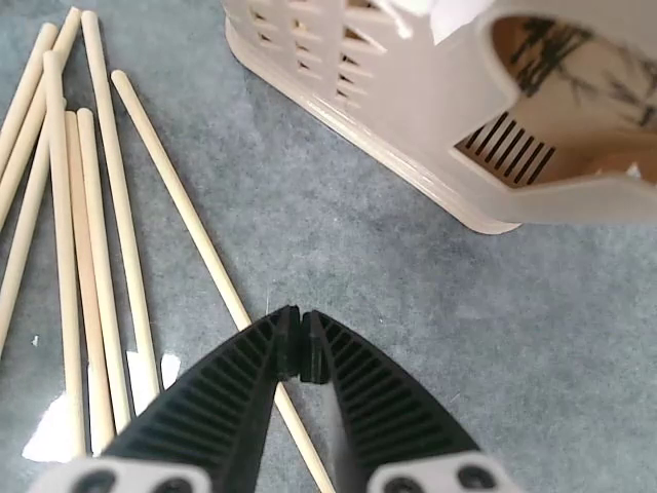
Q: Depth to the point at (x=427, y=230), please. Measure in mm.
A: 191 mm
Q: Checking: how far is the point at (x=198, y=467) from my camera right now (mm)?
A: 77 mm
Q: Say which is nearer to the lens: the basket wall located at (x=339, y=62) or the point at (x=324, y=463).
A: The basket wall located at (x=339, y=62)
Q: Tell me the distance from the viewpoint to the point at (x=366, y=304). Measure in mm.
A: 190 mm
